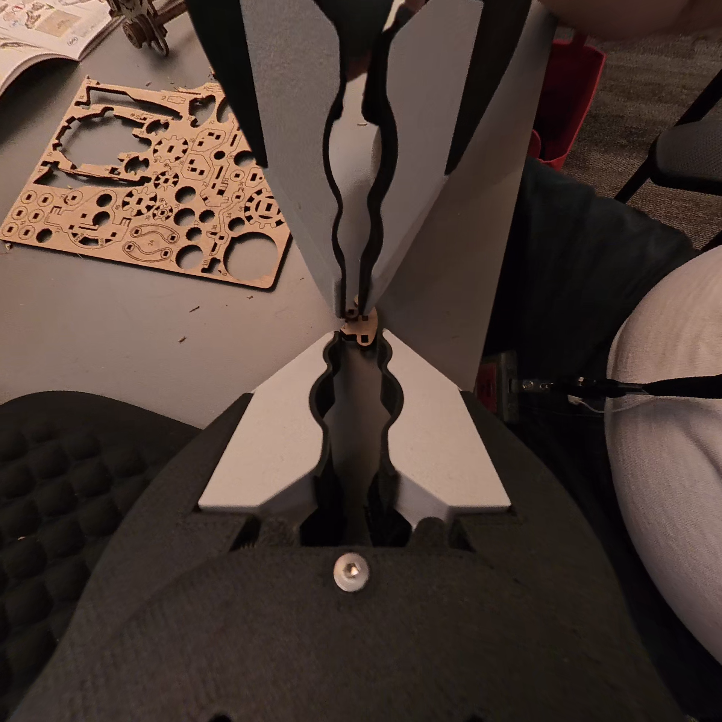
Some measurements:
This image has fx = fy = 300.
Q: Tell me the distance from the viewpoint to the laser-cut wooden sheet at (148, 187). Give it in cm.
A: 18.7 centimeters
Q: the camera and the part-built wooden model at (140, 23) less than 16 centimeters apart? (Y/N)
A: N
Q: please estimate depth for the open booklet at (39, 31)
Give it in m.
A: 0.238 meters
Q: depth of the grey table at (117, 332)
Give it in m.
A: 0.164 meters
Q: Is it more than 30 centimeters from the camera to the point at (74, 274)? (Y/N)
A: N
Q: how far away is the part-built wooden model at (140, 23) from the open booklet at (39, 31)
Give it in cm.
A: 10.8 centimeters
